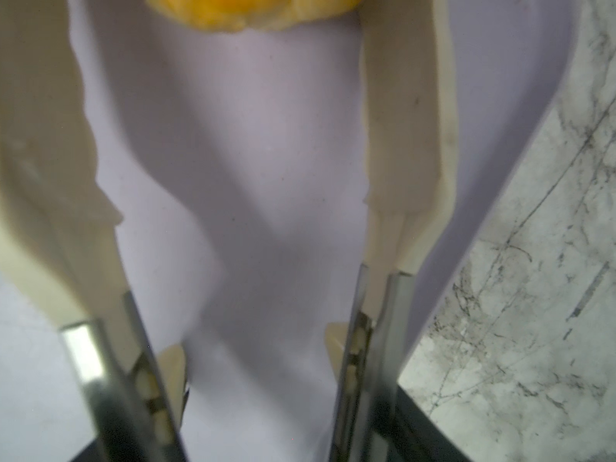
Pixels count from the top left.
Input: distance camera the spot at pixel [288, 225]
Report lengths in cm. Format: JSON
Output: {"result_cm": 10}
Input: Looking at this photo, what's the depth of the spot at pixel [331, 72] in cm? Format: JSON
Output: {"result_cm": 9}
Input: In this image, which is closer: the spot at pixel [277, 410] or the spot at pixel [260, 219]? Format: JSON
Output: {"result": "spot at pixel [260, 219]"}
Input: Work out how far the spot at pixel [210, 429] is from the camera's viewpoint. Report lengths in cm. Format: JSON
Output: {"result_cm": 10}
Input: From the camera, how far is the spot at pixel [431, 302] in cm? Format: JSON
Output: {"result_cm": 12}
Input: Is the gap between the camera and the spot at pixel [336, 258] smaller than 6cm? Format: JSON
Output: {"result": false}
